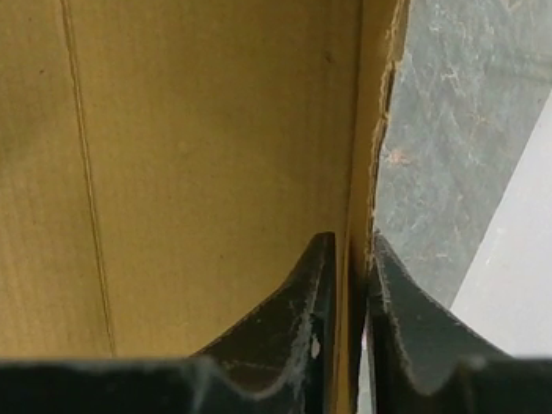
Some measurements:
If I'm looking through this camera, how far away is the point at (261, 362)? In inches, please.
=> 3.1 inches.
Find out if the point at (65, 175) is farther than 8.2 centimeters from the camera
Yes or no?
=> Yes.
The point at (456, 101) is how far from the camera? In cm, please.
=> 44.2 centimeters.
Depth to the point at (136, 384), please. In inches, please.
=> 1.4 inches.
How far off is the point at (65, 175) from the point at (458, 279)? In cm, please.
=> 47.1 centimeters.
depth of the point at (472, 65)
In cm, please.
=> 44.7 centimeters.
